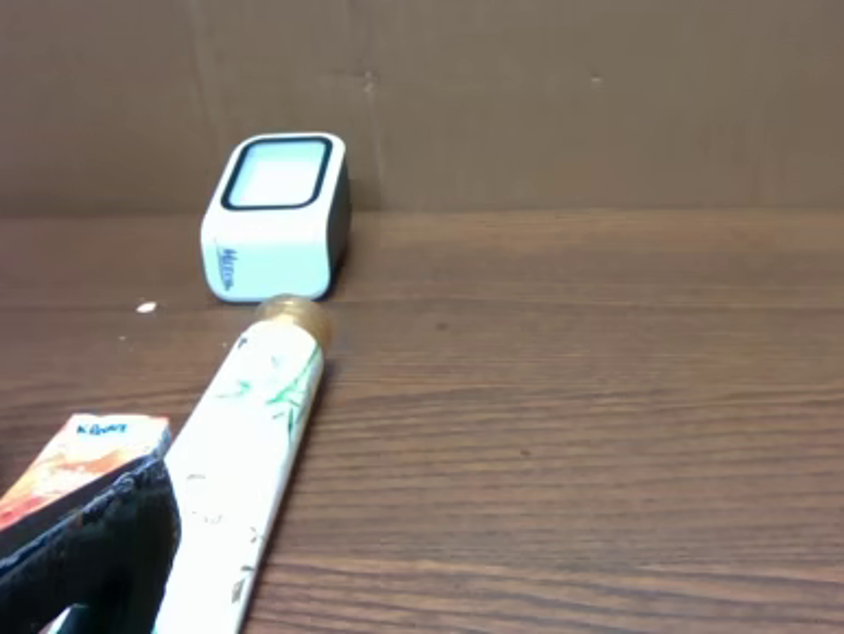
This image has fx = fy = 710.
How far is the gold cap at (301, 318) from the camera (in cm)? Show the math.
Real size ≈ 4.4 cm
Opposite edges: (266, 301), (331, 333)
Size in the image = √((331 − 266)² + (333 − 301)²) = 72 px
Depth = focal length × real size / size in the image = 710 × 4.4 / 72 = 43.4 cm
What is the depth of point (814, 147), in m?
0.601
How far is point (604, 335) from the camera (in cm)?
45.8
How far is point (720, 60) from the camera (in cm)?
57.7
